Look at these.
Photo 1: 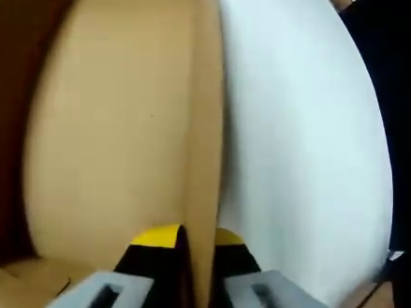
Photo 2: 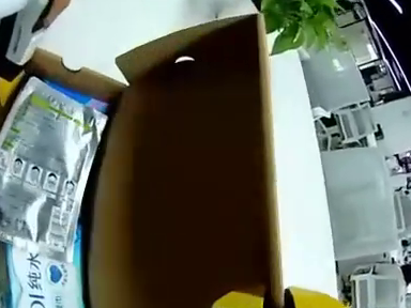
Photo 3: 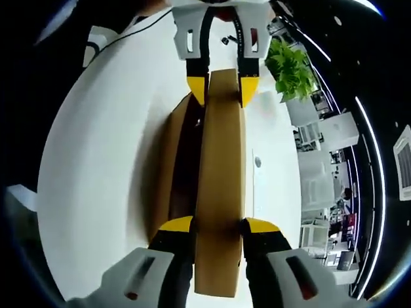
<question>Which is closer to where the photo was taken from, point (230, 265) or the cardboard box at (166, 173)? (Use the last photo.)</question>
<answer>point (230, 265)</answer>
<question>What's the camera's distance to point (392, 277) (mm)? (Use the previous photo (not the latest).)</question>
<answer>1378 mm</answer>
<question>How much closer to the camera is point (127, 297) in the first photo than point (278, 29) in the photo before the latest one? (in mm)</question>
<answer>440 mm</answer>
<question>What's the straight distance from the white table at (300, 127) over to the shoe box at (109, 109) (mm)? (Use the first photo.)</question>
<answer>153 mm</answer>
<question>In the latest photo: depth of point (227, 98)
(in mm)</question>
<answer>166 mm</answer>
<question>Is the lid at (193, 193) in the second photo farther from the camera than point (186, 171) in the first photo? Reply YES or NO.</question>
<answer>YES</answer>
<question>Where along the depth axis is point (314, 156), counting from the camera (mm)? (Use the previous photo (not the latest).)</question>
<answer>773 mm</answer>
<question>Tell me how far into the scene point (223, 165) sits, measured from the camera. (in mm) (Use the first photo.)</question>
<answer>138 mm</answer>
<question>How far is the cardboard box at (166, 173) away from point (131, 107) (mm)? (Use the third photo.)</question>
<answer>161 mm</answer>
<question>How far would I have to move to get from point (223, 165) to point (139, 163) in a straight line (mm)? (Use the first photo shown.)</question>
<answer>57 mm</answer>
